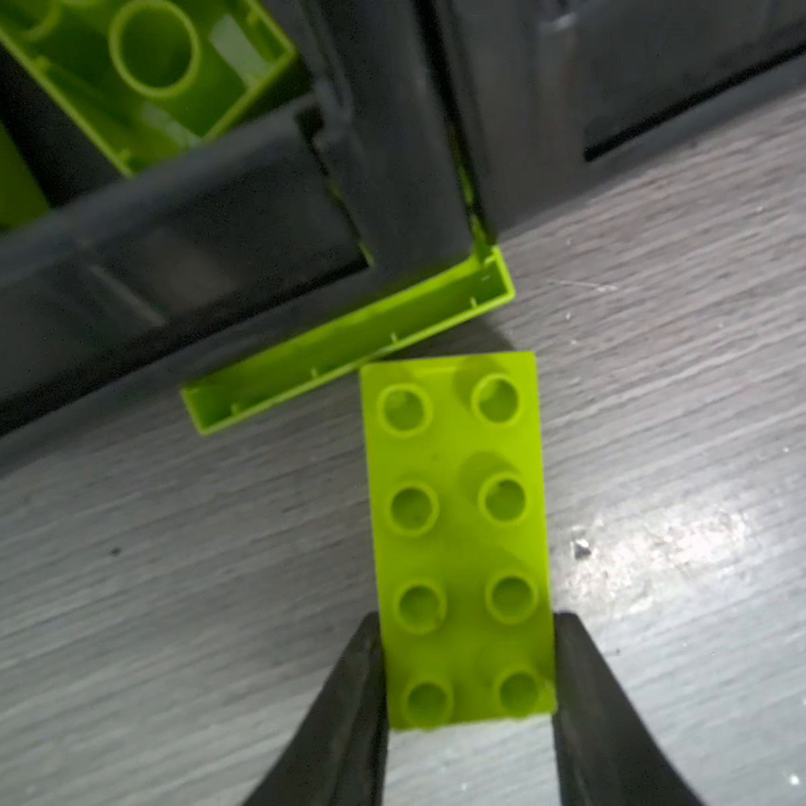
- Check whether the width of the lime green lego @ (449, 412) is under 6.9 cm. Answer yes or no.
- Yes.
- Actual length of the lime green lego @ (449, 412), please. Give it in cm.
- 6 cm.
